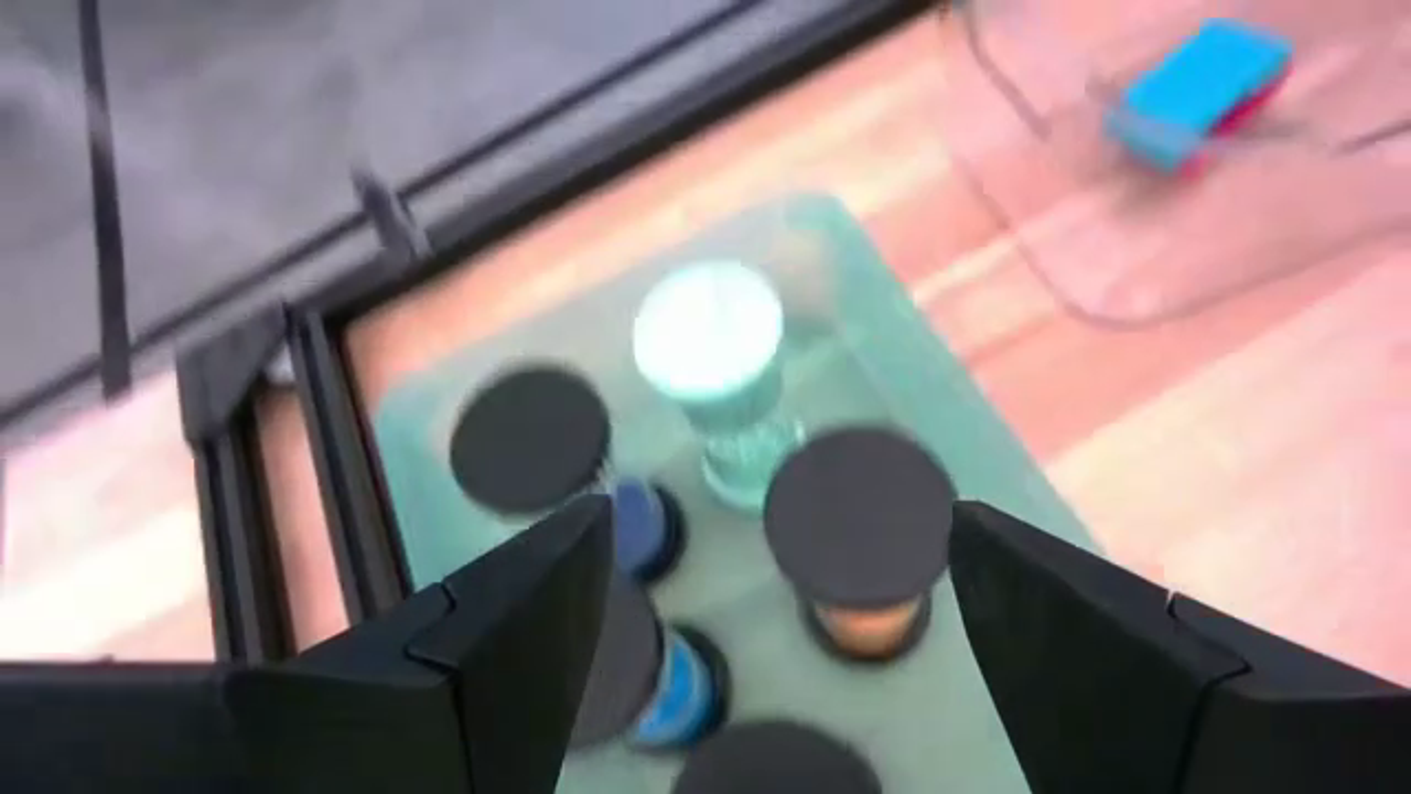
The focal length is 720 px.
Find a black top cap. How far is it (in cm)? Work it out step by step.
Pixel: (777, 757)
Edges: (688, 757), (863, 757)
Size in the image = 863 − 688 = 175 px
True size ≈ 3.7 cm
Depth = focal length × true size / size in the image = 720 × 3.7 / 175 = 15.2 cm
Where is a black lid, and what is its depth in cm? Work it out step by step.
Pixel: (860, 499)
Edges: (859, 428), (859, 607)
Size in the image = 607 − 428 = 179 px
True size ≈ 4.4 cm
Depth = focal length × true size / size in the image = 720 × 4.4 / 179 = 17.7 cm
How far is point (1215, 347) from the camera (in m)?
0.275
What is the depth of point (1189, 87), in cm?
29.0
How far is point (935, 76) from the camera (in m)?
0.372
